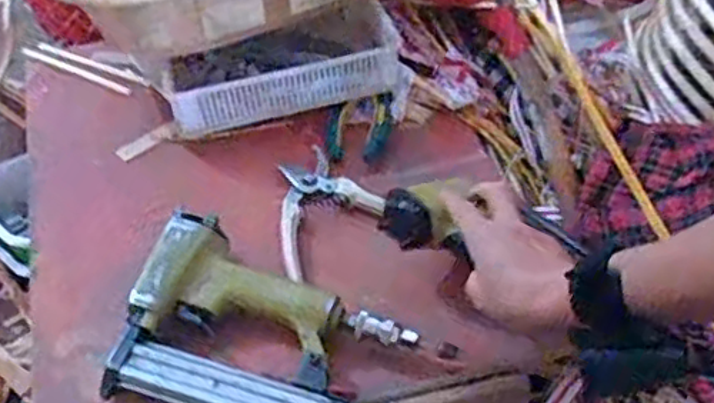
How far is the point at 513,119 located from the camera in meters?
0.829

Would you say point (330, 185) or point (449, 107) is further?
point (449, 107)

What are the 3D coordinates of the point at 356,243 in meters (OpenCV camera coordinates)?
(0.000, 0.038, 0.725)

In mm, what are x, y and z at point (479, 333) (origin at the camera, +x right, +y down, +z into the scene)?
(102, 110, 673)

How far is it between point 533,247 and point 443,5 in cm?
40.3

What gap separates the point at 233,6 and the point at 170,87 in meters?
0.102

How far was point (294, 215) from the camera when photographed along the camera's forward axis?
739mm

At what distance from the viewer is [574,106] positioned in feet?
2.627

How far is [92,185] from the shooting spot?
0.806m

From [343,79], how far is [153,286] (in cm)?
30.1

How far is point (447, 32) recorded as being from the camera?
926mm

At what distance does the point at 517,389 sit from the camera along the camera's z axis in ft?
2.113

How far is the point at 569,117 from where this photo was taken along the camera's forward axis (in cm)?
80.9

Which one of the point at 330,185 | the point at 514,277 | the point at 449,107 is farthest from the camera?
the point at 449,107

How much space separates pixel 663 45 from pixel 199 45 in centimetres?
50.6

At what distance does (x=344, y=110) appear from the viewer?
0.820 meters

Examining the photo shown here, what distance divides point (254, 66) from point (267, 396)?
0.409 meters

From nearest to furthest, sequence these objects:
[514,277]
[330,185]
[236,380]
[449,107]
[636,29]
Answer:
[514,277] < [236,380] < [330,185] < [449,107] < [636,29]

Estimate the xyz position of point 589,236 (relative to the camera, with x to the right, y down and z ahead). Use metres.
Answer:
(0.209, 0.031, 0.724)

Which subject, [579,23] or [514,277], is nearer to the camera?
[514,277]

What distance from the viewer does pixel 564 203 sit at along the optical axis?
76.8 centimetres

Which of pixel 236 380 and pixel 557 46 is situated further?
pixel 557 46
